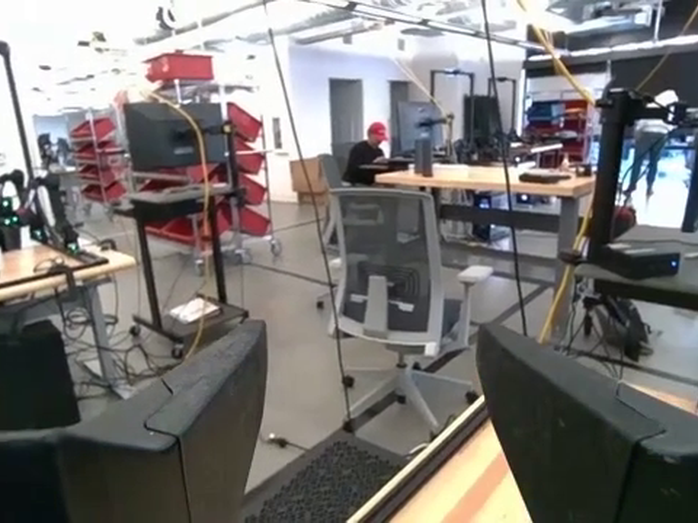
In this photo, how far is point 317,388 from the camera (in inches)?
94.66

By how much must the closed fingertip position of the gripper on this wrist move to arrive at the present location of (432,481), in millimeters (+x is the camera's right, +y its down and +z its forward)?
(113, 299, 570)

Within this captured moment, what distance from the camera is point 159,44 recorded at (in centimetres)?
483.2

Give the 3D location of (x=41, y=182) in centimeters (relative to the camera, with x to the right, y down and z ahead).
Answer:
(-148.6, -38.3, 221.9)

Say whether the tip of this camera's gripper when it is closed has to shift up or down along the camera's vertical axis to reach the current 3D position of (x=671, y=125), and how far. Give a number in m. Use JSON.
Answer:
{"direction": "up", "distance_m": 0.311}

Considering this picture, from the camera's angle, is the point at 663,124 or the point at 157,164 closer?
the point at 663,124

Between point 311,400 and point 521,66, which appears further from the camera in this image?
point 521,66

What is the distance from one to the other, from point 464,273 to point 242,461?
1801 millimetres

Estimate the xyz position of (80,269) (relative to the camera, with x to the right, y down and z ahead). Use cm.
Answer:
(-119.0, 3.5, 204.4)

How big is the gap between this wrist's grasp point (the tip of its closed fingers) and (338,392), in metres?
2.352

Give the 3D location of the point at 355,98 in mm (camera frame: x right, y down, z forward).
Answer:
(65, -1747, 5050)

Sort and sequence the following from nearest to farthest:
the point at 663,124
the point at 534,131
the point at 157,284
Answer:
1. the point at 663,124
2. the point at 157,284
3. the point at 534,131

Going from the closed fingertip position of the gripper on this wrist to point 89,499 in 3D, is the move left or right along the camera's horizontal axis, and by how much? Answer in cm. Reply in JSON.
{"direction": "left", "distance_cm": 3.0}

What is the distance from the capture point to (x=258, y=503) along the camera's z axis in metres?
0.997

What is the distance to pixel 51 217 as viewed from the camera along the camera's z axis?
90.84 inches

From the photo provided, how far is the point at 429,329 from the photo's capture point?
5.960 feet

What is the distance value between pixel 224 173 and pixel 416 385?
174.3cm

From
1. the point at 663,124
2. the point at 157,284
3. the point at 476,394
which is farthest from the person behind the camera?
the point at 157,284

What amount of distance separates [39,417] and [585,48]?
512.2cm

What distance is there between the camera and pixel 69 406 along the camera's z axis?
87.35 inches

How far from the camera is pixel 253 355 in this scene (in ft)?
0.299

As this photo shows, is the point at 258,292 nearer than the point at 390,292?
No

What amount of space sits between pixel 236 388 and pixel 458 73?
4939 mm

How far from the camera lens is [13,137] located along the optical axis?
2.393 m

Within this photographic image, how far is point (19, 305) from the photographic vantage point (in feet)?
6.928

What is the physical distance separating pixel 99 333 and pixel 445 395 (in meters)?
1.791

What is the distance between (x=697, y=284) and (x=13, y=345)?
7.962ft
